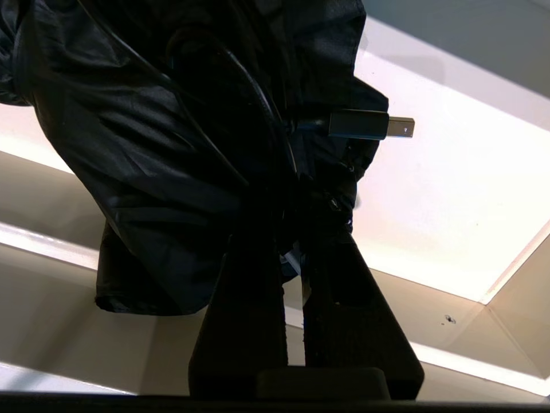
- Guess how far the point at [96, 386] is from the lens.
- 14.7cm
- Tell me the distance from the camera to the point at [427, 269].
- 28.4cm
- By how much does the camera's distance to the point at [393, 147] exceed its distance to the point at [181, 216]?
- 9.4cm
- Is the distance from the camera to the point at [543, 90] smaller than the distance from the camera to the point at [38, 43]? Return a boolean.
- False
